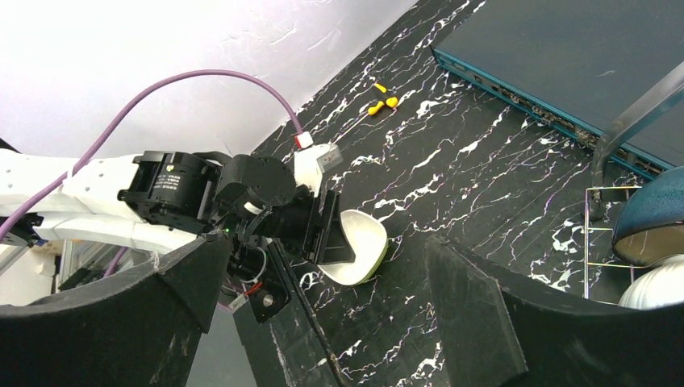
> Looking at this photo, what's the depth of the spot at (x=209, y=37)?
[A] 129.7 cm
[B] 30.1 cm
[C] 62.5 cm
[C]
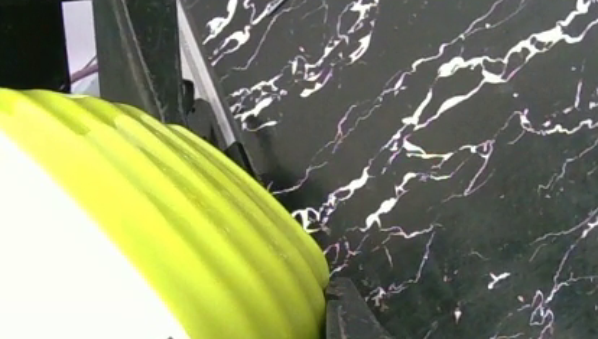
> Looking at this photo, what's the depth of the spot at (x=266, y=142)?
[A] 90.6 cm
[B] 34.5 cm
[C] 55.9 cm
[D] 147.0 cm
[C]
